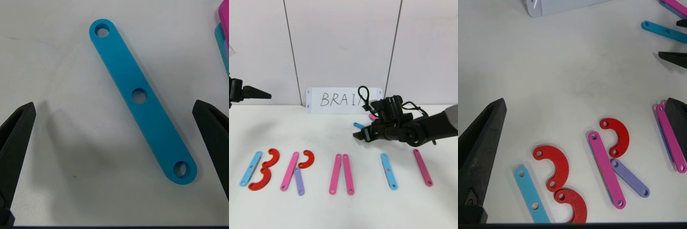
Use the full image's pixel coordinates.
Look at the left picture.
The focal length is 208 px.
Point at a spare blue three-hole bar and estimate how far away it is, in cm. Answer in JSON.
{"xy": [142, 101], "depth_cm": 13.2}
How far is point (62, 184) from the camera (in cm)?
12.9
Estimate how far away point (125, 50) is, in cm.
13.3
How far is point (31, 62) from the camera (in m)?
0.144
